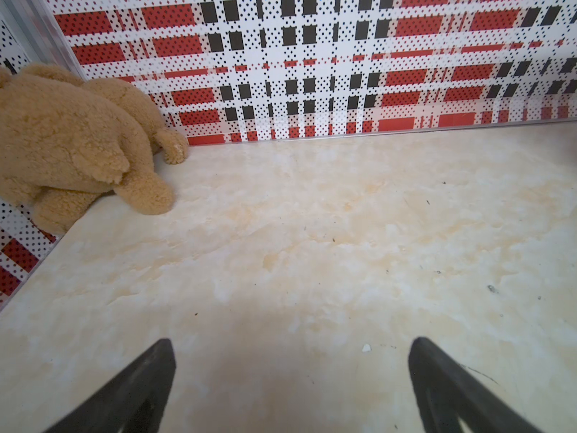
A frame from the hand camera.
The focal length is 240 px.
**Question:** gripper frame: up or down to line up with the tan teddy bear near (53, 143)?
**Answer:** up

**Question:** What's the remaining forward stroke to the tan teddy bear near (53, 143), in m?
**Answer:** 0.165

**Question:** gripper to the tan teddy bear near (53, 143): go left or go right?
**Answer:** left

